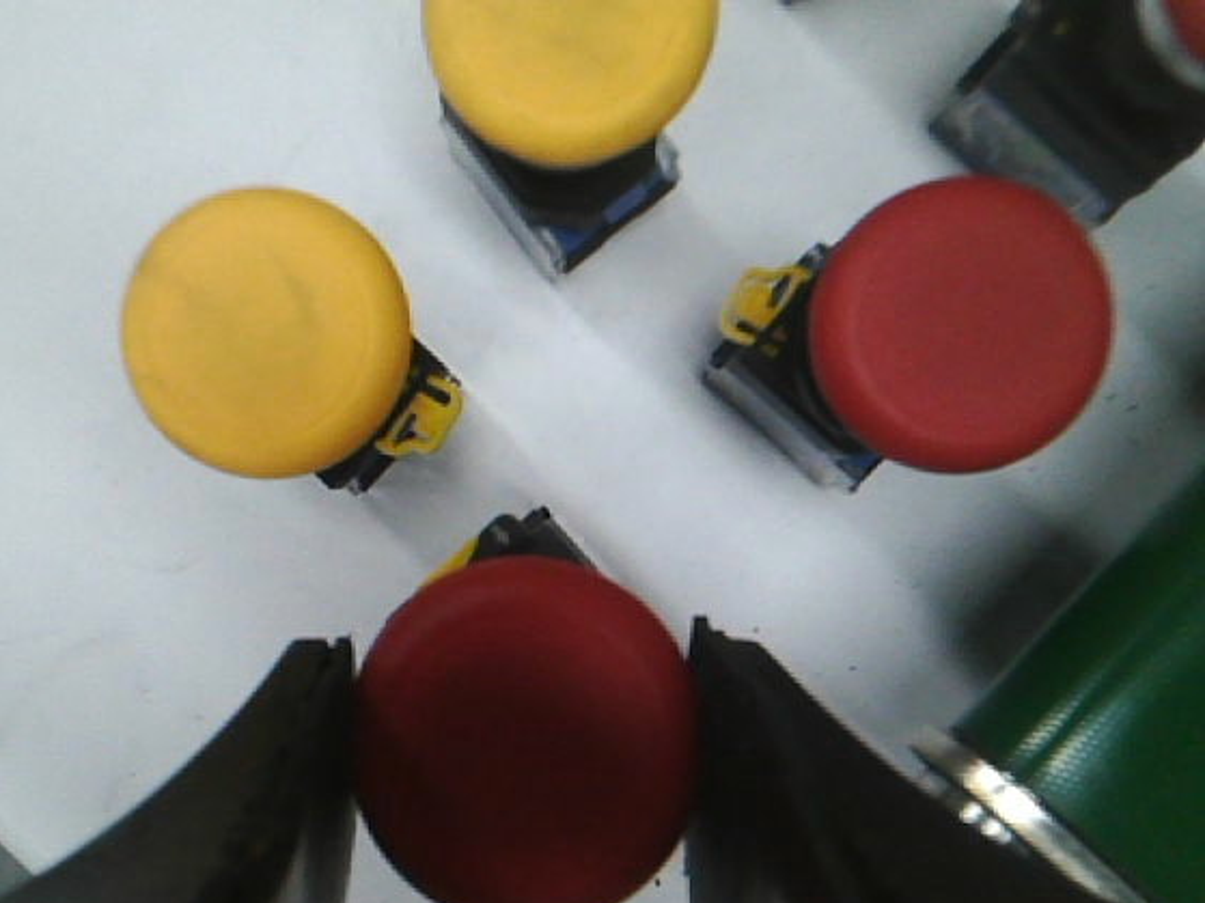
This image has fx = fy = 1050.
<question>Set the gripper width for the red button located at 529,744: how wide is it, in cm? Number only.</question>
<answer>3.9</answer>
